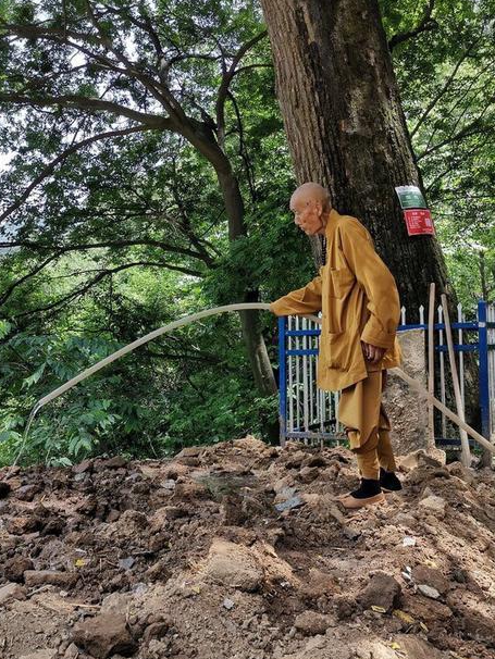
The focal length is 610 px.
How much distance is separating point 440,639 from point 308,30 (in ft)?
14.9

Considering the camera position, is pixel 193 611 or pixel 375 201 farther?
pixel 375 201

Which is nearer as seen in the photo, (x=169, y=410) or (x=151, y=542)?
(x=151, y=542)

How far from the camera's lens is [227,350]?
11.5 metres

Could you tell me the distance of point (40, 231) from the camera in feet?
34.5

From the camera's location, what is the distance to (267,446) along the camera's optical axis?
5.38 meters

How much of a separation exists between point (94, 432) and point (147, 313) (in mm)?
4896

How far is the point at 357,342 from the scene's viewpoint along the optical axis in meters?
3.36

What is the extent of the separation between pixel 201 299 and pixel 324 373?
23.5 feet

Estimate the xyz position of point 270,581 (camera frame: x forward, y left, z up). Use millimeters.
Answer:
(2684, -98, -1097)

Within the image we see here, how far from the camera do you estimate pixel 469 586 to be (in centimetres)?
282

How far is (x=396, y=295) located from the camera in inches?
129

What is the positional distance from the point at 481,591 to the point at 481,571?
21 centimetres

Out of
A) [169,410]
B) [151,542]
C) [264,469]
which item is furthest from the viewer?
[169,410]

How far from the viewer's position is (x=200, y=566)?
278 centimetres

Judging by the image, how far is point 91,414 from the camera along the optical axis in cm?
517

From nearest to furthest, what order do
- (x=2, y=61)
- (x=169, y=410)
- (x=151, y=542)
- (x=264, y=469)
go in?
(x=151, y=542) → (x=264, y=469) → (x=2, y=61) → (x=169, y=410)

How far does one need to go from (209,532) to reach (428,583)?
106 cm

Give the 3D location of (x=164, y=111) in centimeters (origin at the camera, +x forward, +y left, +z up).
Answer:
(1075, 149, 392)

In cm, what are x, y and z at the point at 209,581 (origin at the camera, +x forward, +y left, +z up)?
(263, 16, -108)

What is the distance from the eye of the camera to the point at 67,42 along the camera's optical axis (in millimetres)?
9222

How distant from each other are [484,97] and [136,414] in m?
7.98
